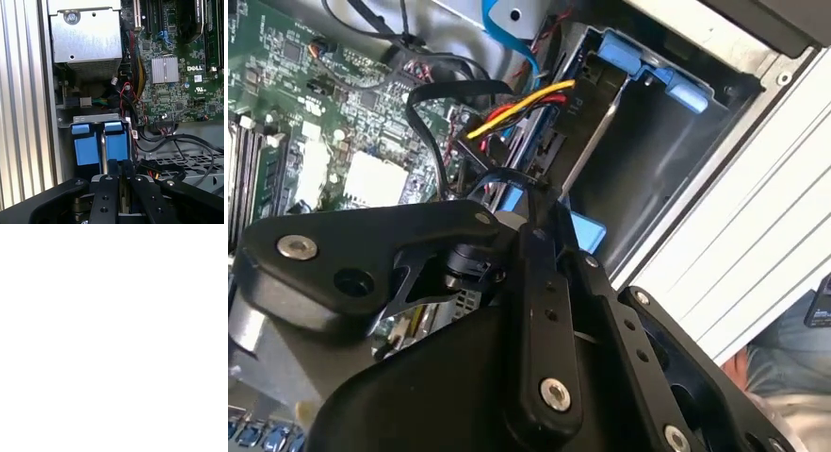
Input: What's the as-the-crow-flies distance from the disk located at (116, 145) to pixel (133, 182) (inches)? A rough figure will do. Answer in JSON.
Output: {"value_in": 3}
Input: What's the as-the-crow-flies distance from pixel (29, 30) to pixel (73, 29) (inches)? A rough figure will do. Answer in JSON.
Output: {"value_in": 8}
Input: What's the as-the-crow-flies distance from pixel (166, 105) to pixel (75, 123) (inches)? A rough figure will do. Answer in JSON.
Output: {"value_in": 8}
